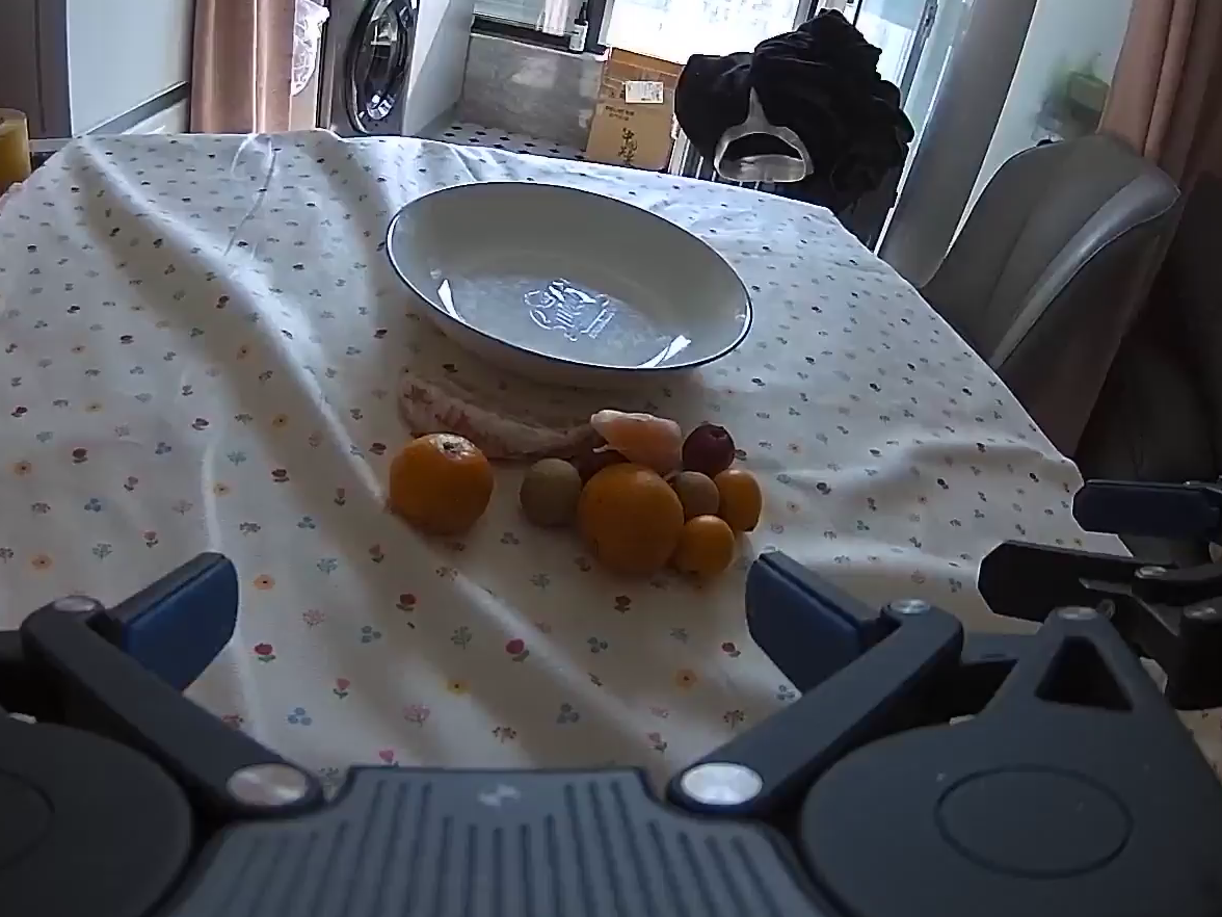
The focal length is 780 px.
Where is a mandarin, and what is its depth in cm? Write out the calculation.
Location: (442, 482)
Edges: (397, 455), (484, 511)
Span in pixels = √((484 − 397)² + (511 − 455)²) = 103 px
True span ≈ 4.0 cm
Distance = focal length × true span ÷ span in pixels = 780 × 4.0 ÷ 103 = 30.3 cm
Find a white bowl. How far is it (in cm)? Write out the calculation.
Location: (447, 232)
Edges: (388, 257), (752, 314)
Span in pixels = √((752 − 388)² + (314 − 257)²) = 368 px
True span ≈ 20.2 cm
Distance = focal length × true span ÷ span in pixels = 780 × 20.2 ÷ 368 = 42.8 cm
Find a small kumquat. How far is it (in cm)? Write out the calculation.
Location: (704, 545)
Edges: (694, 580), (717, 519)
Span in pixels = √((717 − 694)² + (580 − 519)²) = 65 px
True span ≈ 2.6 cm
Distance = focal length × true span ÷ span in pixels = 780 × 2.6 ÷ 65 = 31.2 cm
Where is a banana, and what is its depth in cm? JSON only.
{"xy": [473, 415], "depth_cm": 32.7}
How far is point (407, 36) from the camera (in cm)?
207.7
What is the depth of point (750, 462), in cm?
36.9
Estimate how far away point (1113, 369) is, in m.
1.131
